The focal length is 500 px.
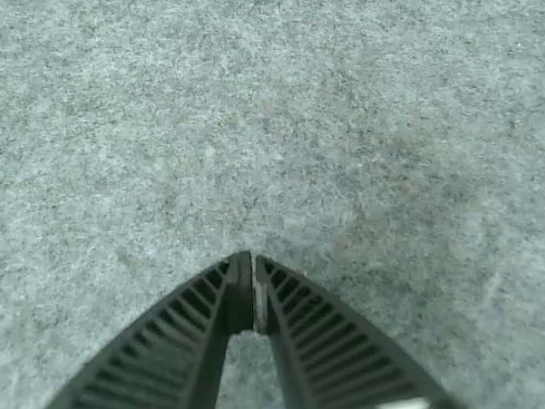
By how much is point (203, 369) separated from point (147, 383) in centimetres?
1.0

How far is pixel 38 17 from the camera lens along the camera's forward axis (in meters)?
0.207

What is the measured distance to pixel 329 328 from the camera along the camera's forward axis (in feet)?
0.335

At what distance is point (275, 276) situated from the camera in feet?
0.404

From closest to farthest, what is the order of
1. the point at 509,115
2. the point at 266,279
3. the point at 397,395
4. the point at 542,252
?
1. the point at 397,395
2. the point at 266,279
3. the point at 542,252
4. the point at 509,115

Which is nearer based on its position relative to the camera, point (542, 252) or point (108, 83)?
point (542, 252)

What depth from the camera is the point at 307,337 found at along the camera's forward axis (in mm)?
98

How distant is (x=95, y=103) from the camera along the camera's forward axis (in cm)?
19.1

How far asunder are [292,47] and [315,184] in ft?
0.204

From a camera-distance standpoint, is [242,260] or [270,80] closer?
[242,260]

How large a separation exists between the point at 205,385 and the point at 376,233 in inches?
3.73

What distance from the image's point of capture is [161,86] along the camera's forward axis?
0.194 meters

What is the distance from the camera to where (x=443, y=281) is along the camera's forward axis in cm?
16.6

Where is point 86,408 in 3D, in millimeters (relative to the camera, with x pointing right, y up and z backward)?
(-29, -31, -80)

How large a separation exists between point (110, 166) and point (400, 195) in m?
0.104

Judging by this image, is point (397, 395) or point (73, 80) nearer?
point (397, 395)

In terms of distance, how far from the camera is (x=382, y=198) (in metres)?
0.177

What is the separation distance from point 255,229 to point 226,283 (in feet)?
0.186

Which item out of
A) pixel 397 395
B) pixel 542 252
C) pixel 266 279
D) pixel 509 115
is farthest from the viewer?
pixel 509 115

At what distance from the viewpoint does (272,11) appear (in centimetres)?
20.9

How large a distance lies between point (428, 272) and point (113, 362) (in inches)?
4.34

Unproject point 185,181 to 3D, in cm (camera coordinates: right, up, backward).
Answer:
(-3.1, 0.8, -17.9)

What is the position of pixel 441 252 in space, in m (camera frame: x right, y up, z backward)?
(0.057, -0.016, -0.169)
